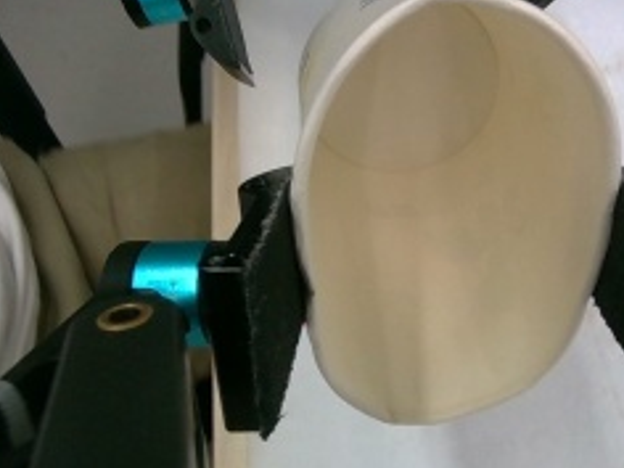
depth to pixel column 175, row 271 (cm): 8.6
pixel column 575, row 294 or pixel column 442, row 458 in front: pixel column 575, row 294
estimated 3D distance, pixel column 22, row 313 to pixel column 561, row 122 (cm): 32.5
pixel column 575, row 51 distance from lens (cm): 8.6
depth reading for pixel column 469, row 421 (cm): 21.1
